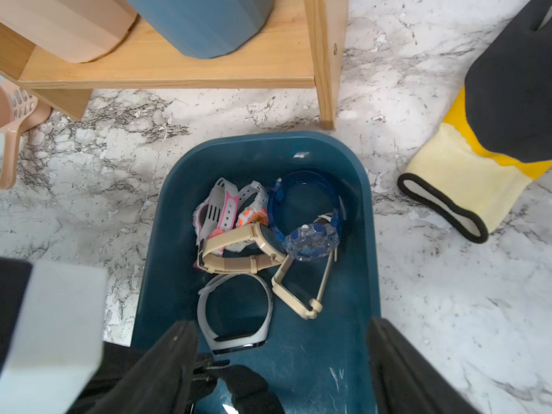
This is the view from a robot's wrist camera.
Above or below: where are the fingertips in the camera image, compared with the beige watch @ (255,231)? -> below
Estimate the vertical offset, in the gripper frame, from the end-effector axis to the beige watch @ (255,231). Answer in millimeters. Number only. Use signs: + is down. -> 33
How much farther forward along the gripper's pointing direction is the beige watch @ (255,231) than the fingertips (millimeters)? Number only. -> 110
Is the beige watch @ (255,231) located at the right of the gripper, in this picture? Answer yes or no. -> no
